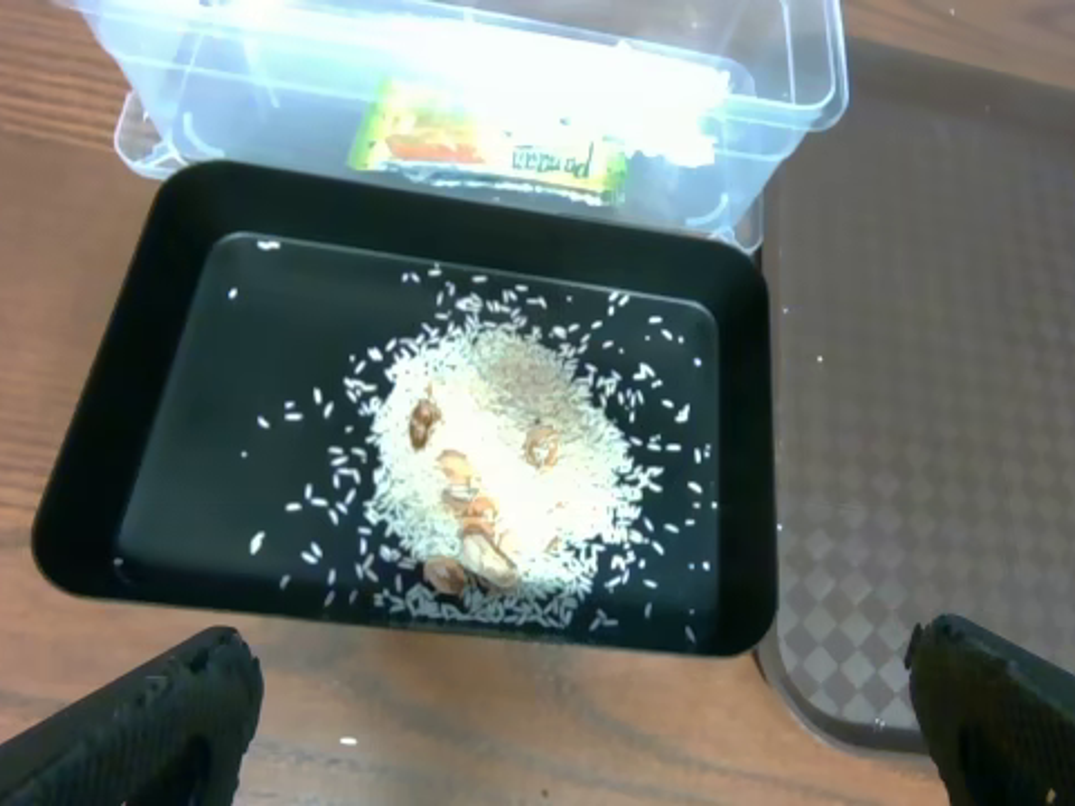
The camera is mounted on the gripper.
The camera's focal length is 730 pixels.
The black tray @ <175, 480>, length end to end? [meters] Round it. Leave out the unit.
0.27
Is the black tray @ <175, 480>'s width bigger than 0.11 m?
Yes
